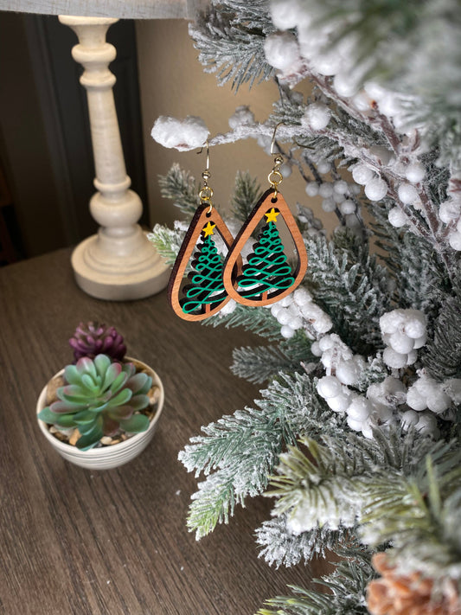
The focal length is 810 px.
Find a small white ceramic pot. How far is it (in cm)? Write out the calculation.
Location: (105, 451)
Opposite edges: (55, 450), (159, 417)
Apparent size = √((159 − 55)² + (450 − 417)²) = 109 px
Physical size ≈ 8.2 cm
Distance = focal length × physical size / apparent size = 810 × 8.2 / 109 = 60.9 cm
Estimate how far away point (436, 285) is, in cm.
48.4
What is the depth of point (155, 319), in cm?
82.4
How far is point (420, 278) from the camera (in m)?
0.492
